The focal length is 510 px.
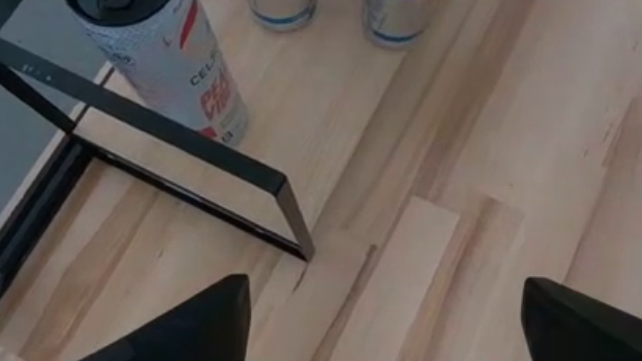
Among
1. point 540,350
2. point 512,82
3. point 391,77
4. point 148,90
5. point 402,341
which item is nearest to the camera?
point 540,350

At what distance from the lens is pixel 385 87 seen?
393 millimetres

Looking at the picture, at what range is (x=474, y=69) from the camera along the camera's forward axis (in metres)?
0.442

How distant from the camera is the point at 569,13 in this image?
1.494 ft

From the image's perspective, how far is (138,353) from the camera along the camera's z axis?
68 mm

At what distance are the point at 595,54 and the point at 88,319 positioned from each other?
1.559 feet

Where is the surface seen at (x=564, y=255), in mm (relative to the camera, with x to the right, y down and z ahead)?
(191, 58, 384)

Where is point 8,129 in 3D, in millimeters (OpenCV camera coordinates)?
(-837, -134, 1427)

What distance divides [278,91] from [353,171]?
87 millimetres

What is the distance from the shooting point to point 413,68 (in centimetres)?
44.5

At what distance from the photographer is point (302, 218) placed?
0.980 feet

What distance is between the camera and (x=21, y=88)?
1.101 ft

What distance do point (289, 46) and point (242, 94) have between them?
2.15 inches

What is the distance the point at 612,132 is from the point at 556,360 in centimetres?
39.0

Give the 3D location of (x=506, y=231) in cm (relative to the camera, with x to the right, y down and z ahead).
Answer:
(14.7, 4.0, 39.3)

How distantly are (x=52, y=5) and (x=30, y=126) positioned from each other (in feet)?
1.266

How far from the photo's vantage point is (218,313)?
8.3 cm

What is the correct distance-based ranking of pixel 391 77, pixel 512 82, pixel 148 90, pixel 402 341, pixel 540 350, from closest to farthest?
pixel 540 350
pixel 148 90
pixel 402 341
pixel 391 77
pixel 512 82

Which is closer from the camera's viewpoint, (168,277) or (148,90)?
(148,90)

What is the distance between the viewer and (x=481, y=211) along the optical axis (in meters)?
0.400

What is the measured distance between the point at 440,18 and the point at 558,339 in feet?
1.363

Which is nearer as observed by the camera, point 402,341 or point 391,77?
point 402,341

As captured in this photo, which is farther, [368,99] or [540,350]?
[368,99]
